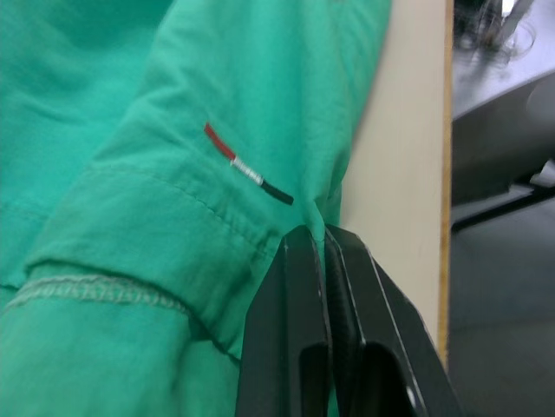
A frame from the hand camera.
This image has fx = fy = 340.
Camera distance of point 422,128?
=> 147 millimeters
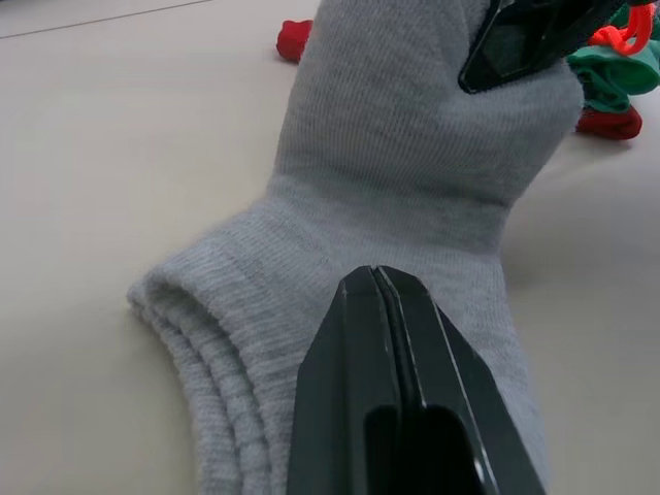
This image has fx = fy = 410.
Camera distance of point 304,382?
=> 64 millimeters
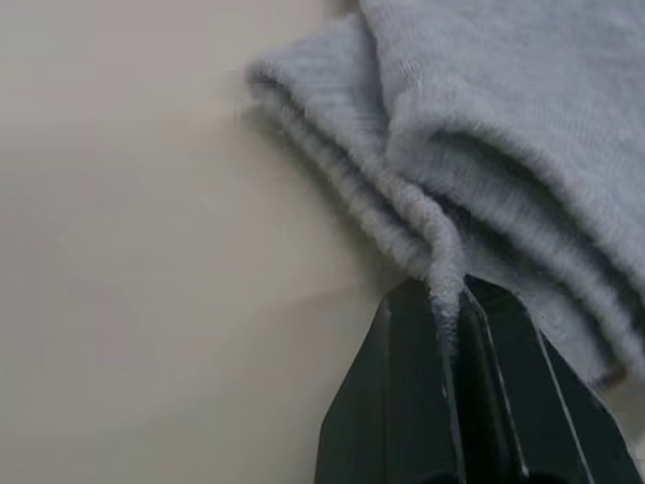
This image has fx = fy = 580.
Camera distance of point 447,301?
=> 80 millimeters
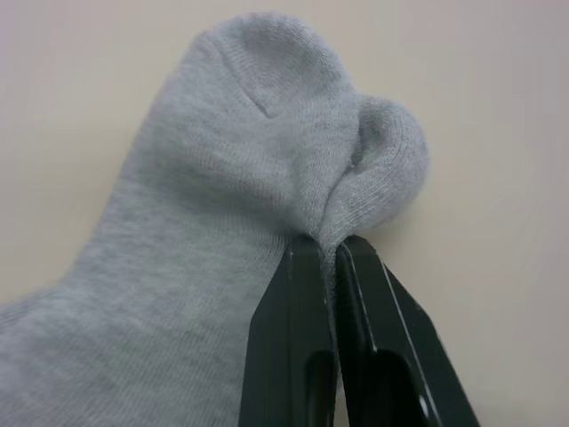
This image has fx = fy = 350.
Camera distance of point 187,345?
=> 81 millimeters
